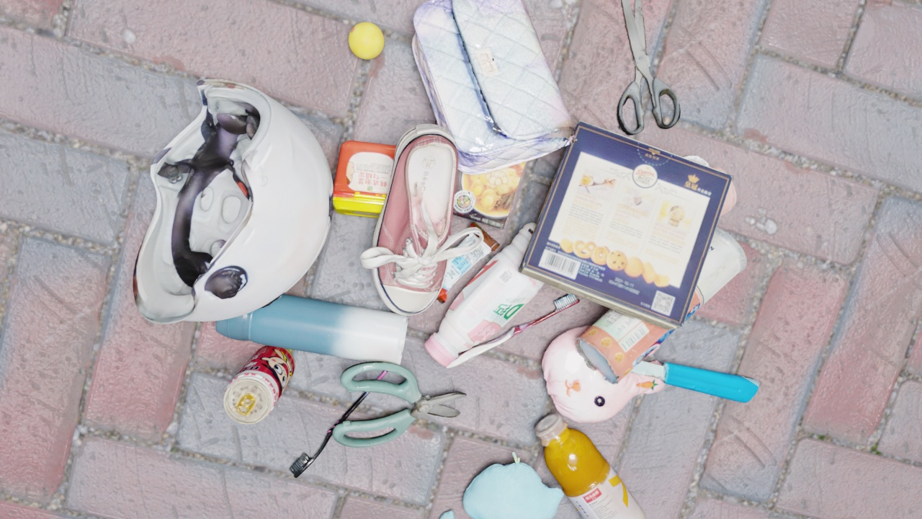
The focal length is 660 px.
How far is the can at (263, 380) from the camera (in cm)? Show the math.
Opposite edges: (290, 349), (236, 421)
Actual span across the line of sight ≈ 10.2 cm
Apparent span = sqrt((290 - 236)^2 + (421 - 349)^2) = 90 px
Depth = focal length * actual span / apparent span = 660 * 10.2 / 90 = 74.8 cm
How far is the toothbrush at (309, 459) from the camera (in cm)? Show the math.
Opposite edges: (386, 373), (290, 472)
Actual span across the line of sight ≈ 17.1 cm
Apparent span = sqrt((386 - 290)^2 + (472 - 373)^2) = 138 px
Depth = focal length * actual span / apparent span = 660 * 17.1 / 138 = 81.8 cm
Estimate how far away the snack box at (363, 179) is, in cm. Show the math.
Opposite edges: (370, 142), (356, 216)
Actual span across the line of sight ≈ 8.5 cm
Apparent span = sqrt((370 - 356)^2 + (216 - 142)^2) = 75 px
Depth = focal length * actual span / apparent span = 660 * 8.5 / 75 = 74.8 cm
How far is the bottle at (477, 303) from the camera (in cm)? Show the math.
Opposite edges: (535, 227), (424, 345)
Actual span across the line of sight ≈ 19.3 cm
Apparent span = sqrt((535 - 424)^2 + (345 - 227)^2) = 162 px
Depth = focal length * actual span / apparent span = 660 * 19.3 / 162 = 78.6 cm
